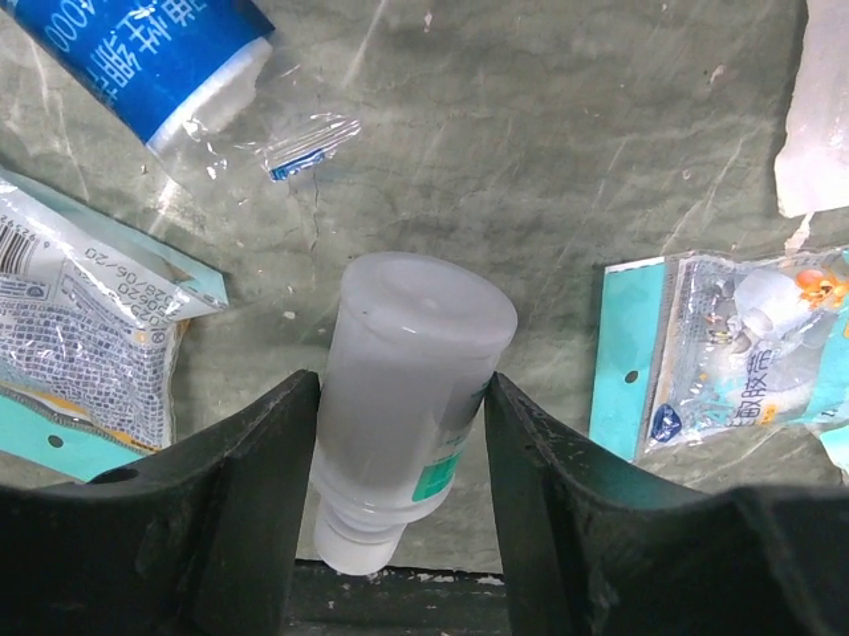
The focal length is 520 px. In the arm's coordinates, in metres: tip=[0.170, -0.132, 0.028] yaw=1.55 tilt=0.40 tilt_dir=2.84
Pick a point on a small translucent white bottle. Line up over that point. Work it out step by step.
Small translucent white bottle: pixel (413, 384)
Where the gripper would land: (427, 386)
Error right in the picture ≈ -0.005 m
Error up in the picture ≈ 0.017 m
Picture right, in the arm's axes = (cos(yaw), sin(yaw)) = (cos(1.55), sin(1.55)) = (0.021, 1.000)
Picture up, in the arm's axes = (-sin(yaw), cos(yaw)) = (-1.000, 0.021)
Move = error right * picture right + error up * picture up = -0.005 * (0.021, 1.000) + 0.017 * (-1.000, 0.021) = (-0.017, -0.005) m
New position = tip + move = (0.170, -0.132) + (-0.017, -0.005) = (0.153, -0.137) m
Length of the move = sqrt((-0.017)^2 + (-0.005)^2) = 0.018 m
Lined up already (within 0.02 m)? 0.018 < 0.02, so yes
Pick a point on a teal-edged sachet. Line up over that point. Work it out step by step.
Teal-edged sachet: pixel (723, 350)
Where the gripper would land: (427, 386)
Error right in the picture ≈ 0.096 m
Error up in the picture ≈ 0.001 m
Picture right, in the arm's axes = (cos(yaw), sin(yaw)) = (cos(1.55), sin(1.55)) = (0.021, 1.000)
Picture up, in the arm's axes = (-sin(yaw), cos(yaw)) = (-1.000, 0.021)
Move = error right * picture right + error up * picture up = 0.096 * (0.021, 1.000) + 0.001 * (-1.000, 0.021) = (0.001, 0.096) m
New position = tip + move = (0.170, -0.132) + (0.001, 0.096) = (0.171, -0.036) m
Length of the move = sqrt(0.001^2 + 0.096^2) = 0.096 m
Lined up already (within 0.02 m)? 0.096 >= 0.02, so no
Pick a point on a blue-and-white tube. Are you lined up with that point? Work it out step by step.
Blue-and-white tube: pixel (161, 60)
Where the gripper would land: (427, 386)
Error right in the picture ≈ -0.050 m
Error up in the picture ≈ 0.086 m
Picture right, in the arm's axes = (cos(yaw), sin(yaw)) = (cos(1.55), sin(1.55)) = (0.021, 1.000)
Picture up, in the arm's axes = (-sin(yaw), cos(yaw)) = (-1.000, 0.021)
Move = error right * picture right + error up * picture up = -0.050 * (0.021, 1.000) + 0.086 * (-1.000, 0.021) = (-0.087, -0.048) m
New position = tip + move = (0.170, -0.132) + (-0.087, -0.048) = (0.083, -0.180) m
Length of the move = sqrt((-0.087)^2 + (-0.048)^2) = 0.099 m
Lined up (within 0.02 m)? 0.099 >= 0.02, so no
